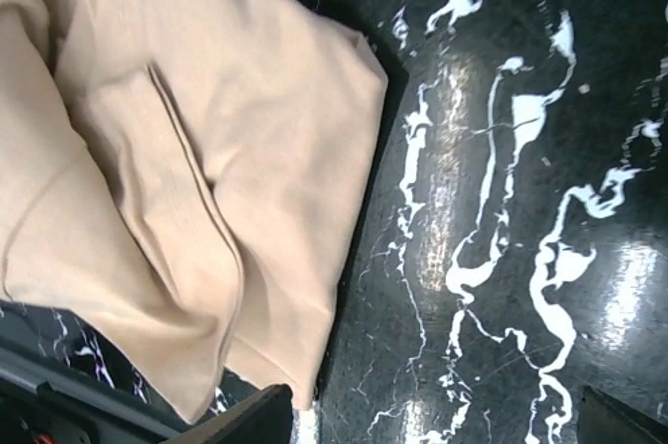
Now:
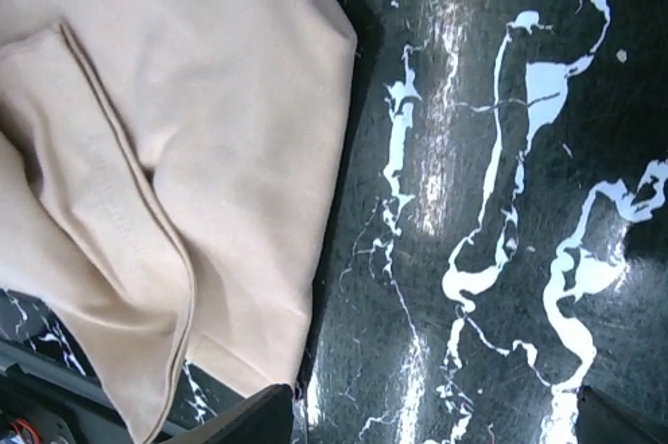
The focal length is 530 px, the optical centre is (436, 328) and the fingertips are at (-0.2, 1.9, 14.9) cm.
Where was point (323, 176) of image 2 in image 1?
[354, 189]
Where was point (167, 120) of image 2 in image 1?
[231, 143]
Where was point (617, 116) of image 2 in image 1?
[583, 134]
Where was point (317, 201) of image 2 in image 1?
[347, 210]
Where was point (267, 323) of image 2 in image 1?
[297, 321]
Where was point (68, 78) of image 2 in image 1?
[150, 108]
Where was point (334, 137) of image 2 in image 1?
[365, 157]
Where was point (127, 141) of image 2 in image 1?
[194, 158]
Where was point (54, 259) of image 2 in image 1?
[126, 261]
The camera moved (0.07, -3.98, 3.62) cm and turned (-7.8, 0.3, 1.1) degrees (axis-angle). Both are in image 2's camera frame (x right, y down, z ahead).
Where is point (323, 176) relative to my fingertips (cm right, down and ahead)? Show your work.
Match in image 1: (354, 189)
Lens distortion: small
Without the rotation = (354, 189) rotated by (7.8, -0.3, -1.1) degrees = (344, 110)
Parallax in y = 110 - 176 = -66 px
Pixels from centre = 110 - 328 = -218 px
Depth = (focal length × move down - pixels from centre × move ahead) / parallax = (530 × (-3.98) - (-218) × 3.62) / (-66) = (-2109.4 - (-789.16)) / (-66) = -1320.24 / (-66) = 20.0 cm
Right of the camera = (x - centre x) × depth / focal length = (323 - 436) × 20.0 / 530 = -4.3 cm
Down from the camera = (y - centre y) × depth / focal length = (176 - 328) × 20.0 / 530 = -5.7 cm
Offset = (right, down, depth) - fingertips = (-4.3, -5.7, 20.0) - (-0.2, 1.9, 14.9) = (-4.1, -7.6, 5.1) cm
Between the fingers? no
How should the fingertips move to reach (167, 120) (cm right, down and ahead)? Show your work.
Match in image 1: (231, 143)
Lens distortion: small
Without the rotation = (231, 143) rotated by (7.8, -0.3, -1.1) degrees = (211, 61)
Parallax in y = 61 - 120 = -59 px
Pixels from centre = 61 - 328 = -267 px
Depth = (focal length × move down - pixels from centre × move ahead) / parallax = (530 × (-3.98) - (-267) × 3.62) / (-59) = (-2109.4 - (-966.54)) / (-59) = -1142.86 / (-59) = 19.4 cm
Right of the camera ≈ -10.0 cm
Down from the camera ≈ -7.7 cm
Offset = (right, down, depth) - fingertips = (-10.0, -7.7, 19.4) - (-0.2, 1.9, 14.9) = (-9.8, -9.6, 4.5) cm
Between the fingers? no
